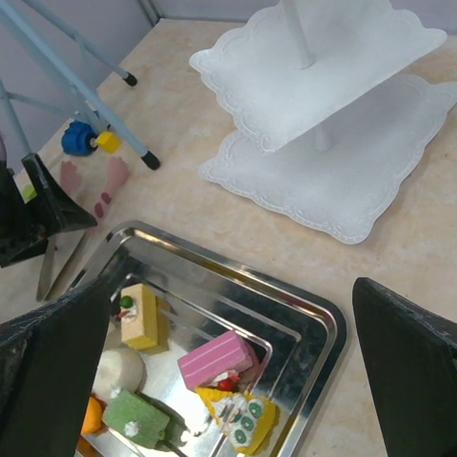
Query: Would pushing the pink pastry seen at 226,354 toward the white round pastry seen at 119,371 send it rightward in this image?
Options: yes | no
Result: no
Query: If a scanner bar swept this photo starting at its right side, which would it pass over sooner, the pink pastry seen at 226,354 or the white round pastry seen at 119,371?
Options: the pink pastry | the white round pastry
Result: the pink pastry
